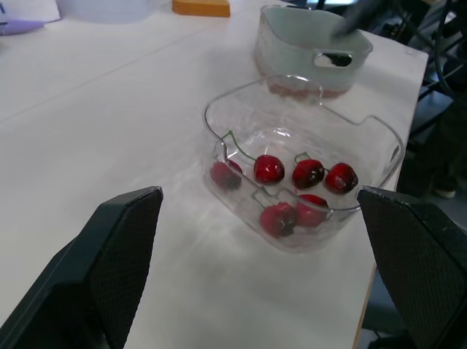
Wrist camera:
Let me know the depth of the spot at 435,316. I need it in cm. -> 6.4 centimeters
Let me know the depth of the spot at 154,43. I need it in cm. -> 46.6 centimeters
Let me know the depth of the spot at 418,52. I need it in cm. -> 65.9 centimeters
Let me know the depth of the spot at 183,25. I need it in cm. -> 53.0 centimeters
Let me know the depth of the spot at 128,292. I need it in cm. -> 7.2 centimeters
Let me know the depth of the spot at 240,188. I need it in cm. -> 26.1 centimeters
